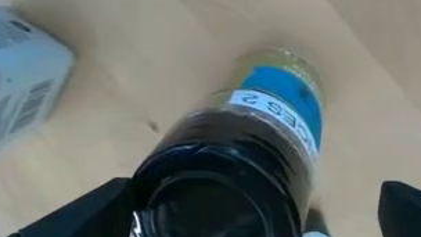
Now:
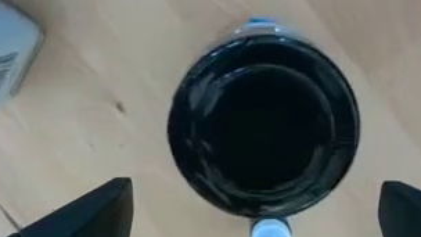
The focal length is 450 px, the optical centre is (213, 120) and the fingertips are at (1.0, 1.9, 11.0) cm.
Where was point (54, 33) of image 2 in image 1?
[85, 55]
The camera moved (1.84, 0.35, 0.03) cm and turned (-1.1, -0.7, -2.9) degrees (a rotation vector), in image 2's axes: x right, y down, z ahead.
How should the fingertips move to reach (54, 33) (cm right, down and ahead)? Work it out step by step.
Match in image 1: (85, 55)
Lens distortion: small
Corrected for the turn = (85, 55) rotated by (1.1, 0.7, 2.9) degrees = (94, 40)
Disparity in x = 94 - 54 = 40 px
Pixels from centre = 94 - 213 = -119 px
Depth = (focal length * move right - pixels from centre * move ahead) / disparity = (450 * 1.84 - (-119) * 0.03) / 40 = (828 - (-3.57)) / 40 = 831.57 / 40 = 20.8 cm
Right of the camera = (x - centre x) * depth / focal length = (54 - 213) * 20.8 / 450 = -7.3 cm
Down from the camera = (y - centre y) * depth / focal length = (33 - 120) * 20.8 / 450 = -4.0 cm
From the fingertips = (right, down, depth) - fingertips = (-7.3, -4.0, 20.8) - (1.0, 1.9, 11.0) = (-8.3, -5.9, 9.8) cm
Is that point where the fingertips would close? no
